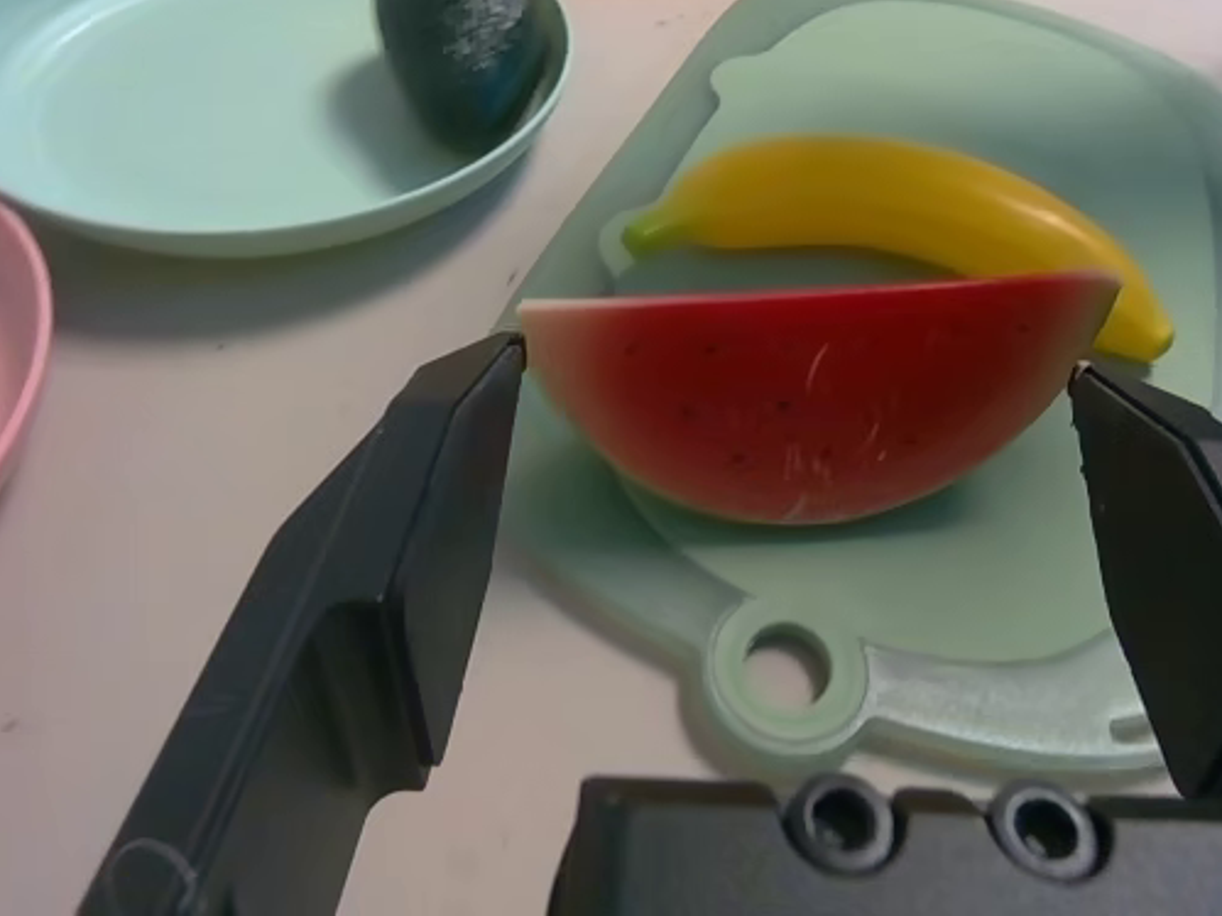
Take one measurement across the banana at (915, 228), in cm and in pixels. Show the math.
Real span ≈ 14.4 cm
Edge pixels: (676, 179), (1144, 276)
Span in pixels = √((1144 - 676)² + (276 - 179)²) = 478 px
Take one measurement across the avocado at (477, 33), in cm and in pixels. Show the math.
Real span ≈ 5.3 cm
Edge pixels: (382, 40), (541, 30)
Span in pixels = √((541 - 382)² + (40 - 30)²) = 159 px
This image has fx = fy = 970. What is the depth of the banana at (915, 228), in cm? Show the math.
Depth = focal length · real span / span in pixels = 970 · 14.4 / 478 = 29.2 cm
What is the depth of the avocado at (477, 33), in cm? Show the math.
Depth = focal length · real span / span in pixels = 970 · 5.3 / 159 = 32.3 cm
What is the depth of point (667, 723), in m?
0.211
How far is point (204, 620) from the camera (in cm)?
21.9
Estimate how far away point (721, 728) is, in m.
0.207
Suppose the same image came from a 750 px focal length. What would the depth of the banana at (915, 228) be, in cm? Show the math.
Depth = focal length · real span / span in pixels = 750 · 14.4 / 478 = 22.6 cm
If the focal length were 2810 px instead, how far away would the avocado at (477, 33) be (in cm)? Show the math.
Depth = focal length · real span / span in pixels = 2810 · 5.3 / 159 = 93.7 cm
